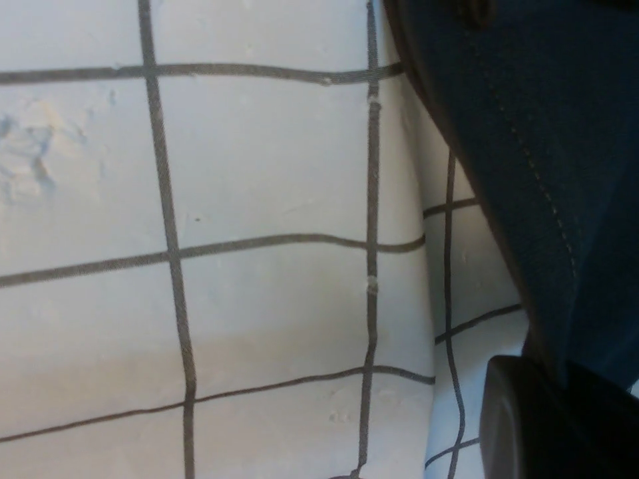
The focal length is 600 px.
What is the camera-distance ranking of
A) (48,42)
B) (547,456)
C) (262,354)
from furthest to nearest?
(262,354)
(48,42)
(547,456)

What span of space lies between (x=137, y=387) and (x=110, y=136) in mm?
64

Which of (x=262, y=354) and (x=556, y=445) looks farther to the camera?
(x=262, y=354)

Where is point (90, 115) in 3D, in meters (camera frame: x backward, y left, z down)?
(-0.124, 0.047, -0.026)

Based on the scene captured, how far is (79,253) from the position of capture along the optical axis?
5.25 inches

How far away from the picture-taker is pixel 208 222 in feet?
0.467

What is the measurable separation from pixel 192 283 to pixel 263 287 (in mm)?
19

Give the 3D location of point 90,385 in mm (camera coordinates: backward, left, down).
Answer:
(-146, 56, 36)

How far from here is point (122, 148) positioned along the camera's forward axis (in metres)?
0.129

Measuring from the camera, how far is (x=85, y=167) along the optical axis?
0.127 metres

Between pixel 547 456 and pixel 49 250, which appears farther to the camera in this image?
pixel 49 250

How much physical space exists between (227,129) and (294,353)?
6.6cm

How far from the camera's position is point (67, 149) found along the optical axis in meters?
0.125

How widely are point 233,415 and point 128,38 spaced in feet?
0.330

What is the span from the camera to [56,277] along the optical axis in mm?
133

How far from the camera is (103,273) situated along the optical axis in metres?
0.137

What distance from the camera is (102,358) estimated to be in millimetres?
145

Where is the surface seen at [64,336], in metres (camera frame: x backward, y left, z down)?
(-0.139, 0.059, 0.023)

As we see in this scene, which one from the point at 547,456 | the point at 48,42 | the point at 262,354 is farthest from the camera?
the point at 262,354

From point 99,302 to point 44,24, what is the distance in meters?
0.061

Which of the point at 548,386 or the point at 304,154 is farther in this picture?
the point at 304,154

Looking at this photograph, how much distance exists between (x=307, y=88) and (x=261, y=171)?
0.073ft

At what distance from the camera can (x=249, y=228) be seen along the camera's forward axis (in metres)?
0.147
